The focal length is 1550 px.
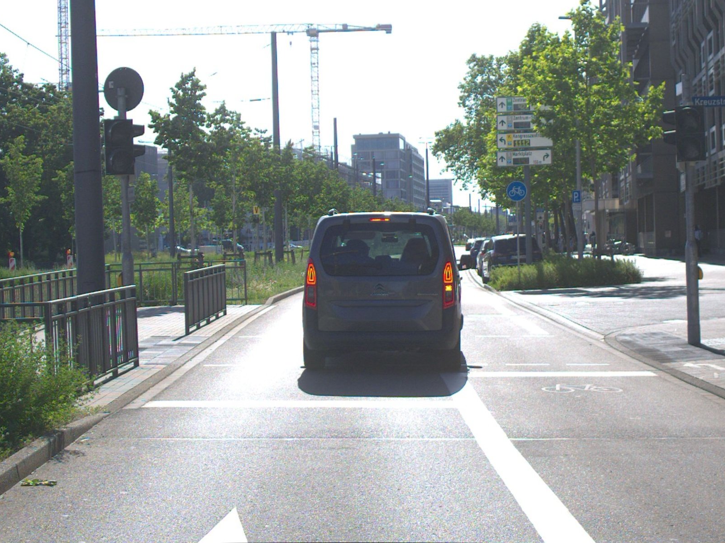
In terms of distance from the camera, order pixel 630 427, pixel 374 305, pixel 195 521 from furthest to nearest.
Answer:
pixel 374 305
pixel 630 427
pixel 195 521

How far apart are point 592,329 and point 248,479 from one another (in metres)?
15.7

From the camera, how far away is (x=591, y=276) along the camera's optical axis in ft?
149

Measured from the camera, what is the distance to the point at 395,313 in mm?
16894

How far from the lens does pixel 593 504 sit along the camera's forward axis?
359 inches

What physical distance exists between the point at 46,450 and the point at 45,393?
611 mm

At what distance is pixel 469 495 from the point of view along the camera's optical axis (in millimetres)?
9266

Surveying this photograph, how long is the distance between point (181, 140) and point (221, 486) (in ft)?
89.9

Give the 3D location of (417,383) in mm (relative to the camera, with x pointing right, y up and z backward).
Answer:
(572, -1161, -16259)

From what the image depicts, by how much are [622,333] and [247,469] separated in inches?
550

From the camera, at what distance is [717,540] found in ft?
26.0

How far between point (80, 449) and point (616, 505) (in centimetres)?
415

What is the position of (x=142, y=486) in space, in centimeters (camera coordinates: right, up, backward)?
(-136, -133, -963)

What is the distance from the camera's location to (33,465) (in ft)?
32.1

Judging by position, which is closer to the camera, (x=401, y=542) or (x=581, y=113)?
(x=401, y=542)

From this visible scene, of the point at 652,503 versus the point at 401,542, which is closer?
the point at 401,542

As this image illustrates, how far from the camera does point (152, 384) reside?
53.0ft

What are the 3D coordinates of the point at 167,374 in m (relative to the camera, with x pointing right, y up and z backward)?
(-2.16, -1.14, -17.20)

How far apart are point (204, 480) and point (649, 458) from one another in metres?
3.18

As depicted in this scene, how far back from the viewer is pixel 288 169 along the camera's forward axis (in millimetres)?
56615

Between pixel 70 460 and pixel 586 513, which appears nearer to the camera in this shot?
pixel 586 513

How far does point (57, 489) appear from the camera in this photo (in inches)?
374

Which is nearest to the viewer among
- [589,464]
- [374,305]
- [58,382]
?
[589,464]
